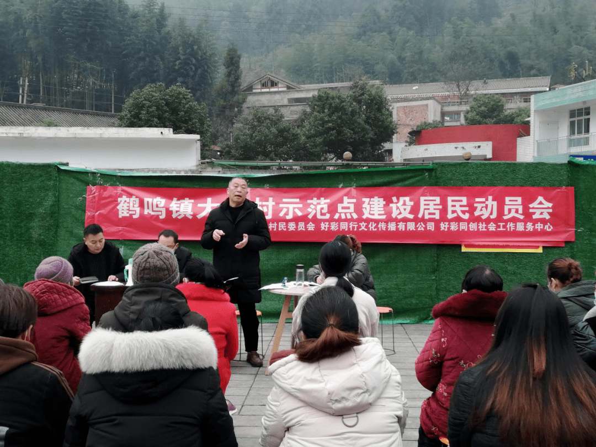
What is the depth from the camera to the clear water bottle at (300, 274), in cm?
587.1
